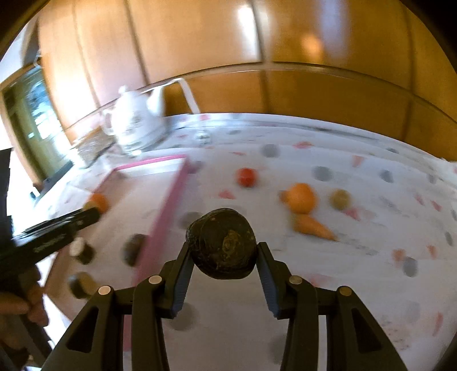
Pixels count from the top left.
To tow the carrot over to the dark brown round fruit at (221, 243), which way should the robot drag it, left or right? left
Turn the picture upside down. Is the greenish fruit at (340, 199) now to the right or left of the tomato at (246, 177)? left
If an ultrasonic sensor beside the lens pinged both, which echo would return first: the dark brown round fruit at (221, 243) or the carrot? the dark brown round fruit
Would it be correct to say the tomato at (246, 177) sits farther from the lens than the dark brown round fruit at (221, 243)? yes
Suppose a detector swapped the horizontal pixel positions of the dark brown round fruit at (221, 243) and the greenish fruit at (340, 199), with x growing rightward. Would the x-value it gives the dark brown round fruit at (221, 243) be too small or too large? too large
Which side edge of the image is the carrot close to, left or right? right
